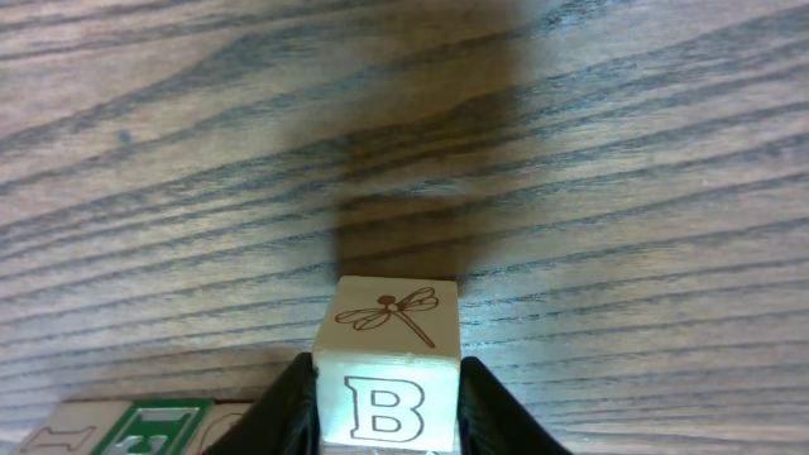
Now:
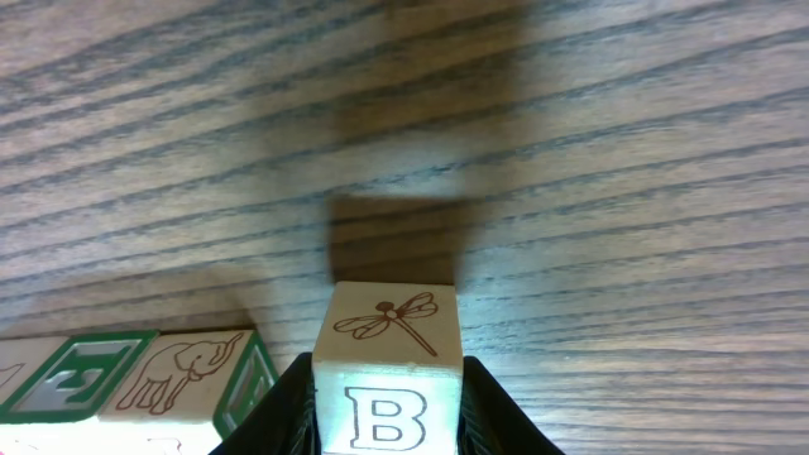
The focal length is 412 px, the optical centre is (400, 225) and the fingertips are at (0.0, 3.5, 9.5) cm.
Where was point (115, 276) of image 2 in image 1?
[184, 350]
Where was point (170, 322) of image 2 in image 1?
[225, 392]
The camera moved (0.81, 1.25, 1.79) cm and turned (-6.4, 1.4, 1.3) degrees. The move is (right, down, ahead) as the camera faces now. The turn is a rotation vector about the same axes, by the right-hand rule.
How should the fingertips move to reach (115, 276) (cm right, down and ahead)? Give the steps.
Match in image 1: (184, 350)
Lens distortion: small
Corrected for the turn = (184, 350) rotated by (6.4, -1.4, -1.3) degrees = (180, 307)
Disparity in x = 180 - 115 = 65 px
Pixels from centre = 180 - 400 = -220 px
Depth = (focal length * move right - pixels from centre * move ahead) / disparity = (412 * 0.81 - (-220) * 1.79) / 65 = (333.72 - (-393.8)) / 65 = 727.52 / 65 = 11.2 cm
Right of the camera: about -7.9 cm
Down from the camera: about 1.4 cm
Offset = (right, down, depth) - fingertips = (-7.9, 1.4, 11.2) - (0.0, 3.5, 9.5) = (-7.9, -2.1, 1.7) cm
Between the fingers? no
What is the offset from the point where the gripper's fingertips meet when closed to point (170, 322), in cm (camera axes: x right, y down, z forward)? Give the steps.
Match in image 1: (225, 392)
Lens distortion: small
Corrected for the turn = (225, 392) rotated by (6.4, -1.4, -1.3) degrees = (223, 346)
Disparity in x = 223 - 170 = 53 px
Pixels from centre = 223 - 400 = -177 px
Depth = (focal length * move right - pixels from centre * move ahead) / disparity = (412 * 0.81 - (-177) * 1.79) / 53 = (333.72 - (-316.83)) / 53 = 650.55 / 53 = 12.3 cm
Right of the camera = (x - centre x) * depth / focal length = (170 - 400) * 12.3 / 412 = -6.9 cm
Down from the camera = (y - centre y) * depth / focal length = (322 - 225) * 12.3 / 412 = 2.9 cm
Offset = (right, down, depth) - fingertips = (-6.9, 2.9, 12.3) - (0.0, 3.5, 9.5) = (-6.9, -0.6, 2.8) cm
Between the fingers? no
